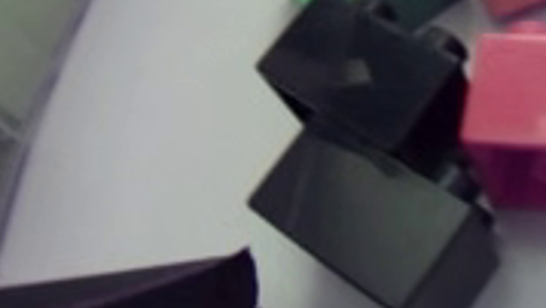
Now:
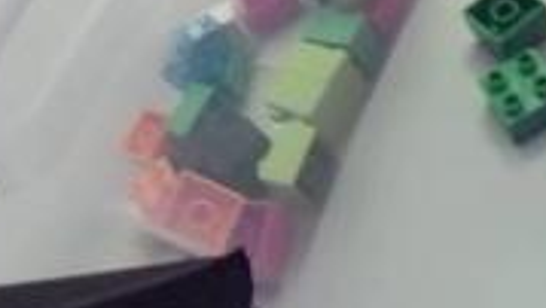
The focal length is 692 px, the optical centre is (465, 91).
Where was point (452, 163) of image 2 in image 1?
[223, 123]
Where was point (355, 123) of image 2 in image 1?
[56, 72]
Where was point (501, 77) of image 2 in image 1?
out of view
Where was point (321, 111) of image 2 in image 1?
out of view
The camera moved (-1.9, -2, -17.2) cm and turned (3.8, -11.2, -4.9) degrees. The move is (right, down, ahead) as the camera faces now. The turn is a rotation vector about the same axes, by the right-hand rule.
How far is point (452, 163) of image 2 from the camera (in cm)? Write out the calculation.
Match in image 1: (223, 123)
Lens distortion: too large to triangulate
Depth by eye ≈ 32.7 cm
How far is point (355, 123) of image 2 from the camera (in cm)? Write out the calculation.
Match in image 1: (56, 72)
Lens distortion: too large to triangulate
Depth by eye ≈ 35.3 cm
